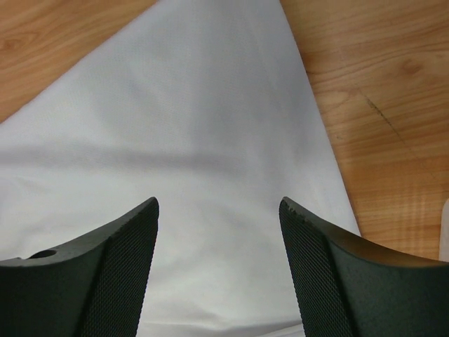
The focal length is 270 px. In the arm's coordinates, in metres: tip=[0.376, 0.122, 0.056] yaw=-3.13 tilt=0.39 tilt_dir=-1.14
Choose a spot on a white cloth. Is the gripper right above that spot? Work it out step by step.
White cloth: pixel (191, 111)
Where the gripper would land: (229, 169)
Offset right in the image ≈ -0.024 m
Offset up in the image ≈ 0.039 m
Image right, in the arm's axes = (cos(yaw), sin(yaw)) = (cos(-3.13), sin(-3.13)) = (-1.000, -0.012)
Image up, in the arm's axes = (-sin(yaw), cos(yaw)) = (0.012, -1.000)
Move = offset right × image right + offset up × image up = -0.024 × (-1.000, -0.012) + 0.039 × (0.012, -1.000) = (0.024, -0.039) m
Goal = tip + move = (0.376, 0.122) + (0.024, -0.039) = (0.400, 0.083) m
Length of the move = √(0.024² + (-0.039)²) = 0.046 m
Lined up (within 0.02 m)? 0.046 ≥ 0.02, so no
